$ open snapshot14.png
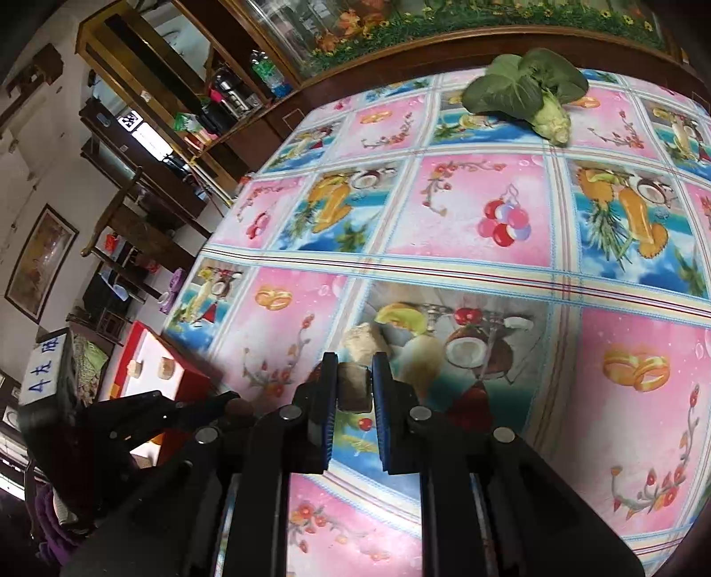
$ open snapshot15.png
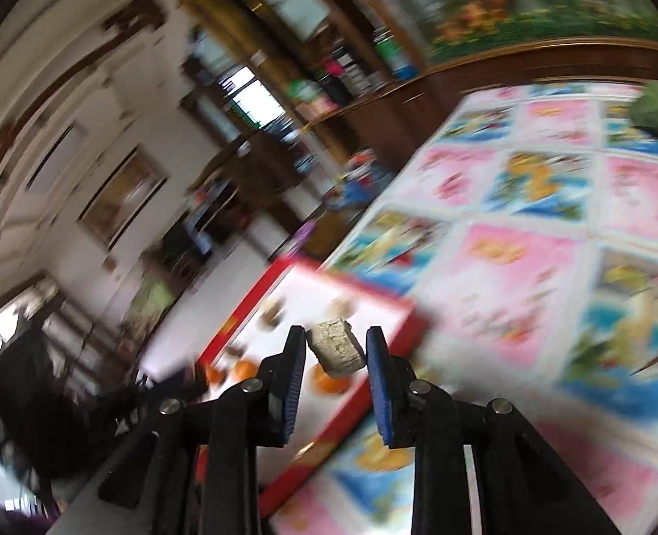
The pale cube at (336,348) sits 11.7 cm from the camera.
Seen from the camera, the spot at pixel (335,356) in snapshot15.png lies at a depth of 11.6 cm.
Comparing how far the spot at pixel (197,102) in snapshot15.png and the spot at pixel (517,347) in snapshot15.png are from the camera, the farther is the spot at pixel (197,102) in snapshot15.png.
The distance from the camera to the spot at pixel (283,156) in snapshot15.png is 361.5 cm.
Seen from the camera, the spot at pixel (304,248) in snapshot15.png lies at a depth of 69.1 cm.
